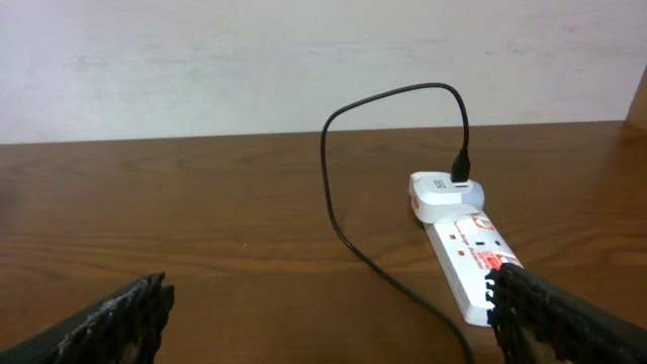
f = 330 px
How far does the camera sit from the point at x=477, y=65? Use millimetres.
549 mm
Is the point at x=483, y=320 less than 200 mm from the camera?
No
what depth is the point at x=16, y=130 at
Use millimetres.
621 mm
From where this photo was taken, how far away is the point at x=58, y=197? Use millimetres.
464 mm
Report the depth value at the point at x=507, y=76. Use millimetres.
557 mm
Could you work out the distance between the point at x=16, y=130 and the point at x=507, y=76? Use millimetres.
908 mm
